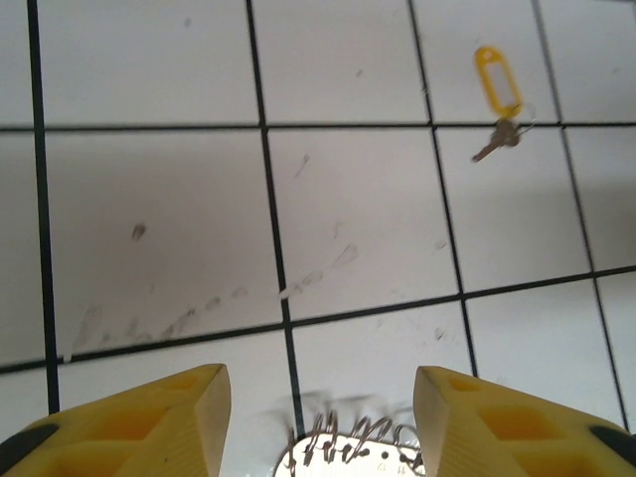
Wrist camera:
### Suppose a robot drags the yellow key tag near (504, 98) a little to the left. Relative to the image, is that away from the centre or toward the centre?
toward the centre

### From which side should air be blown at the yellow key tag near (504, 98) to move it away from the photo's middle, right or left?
left

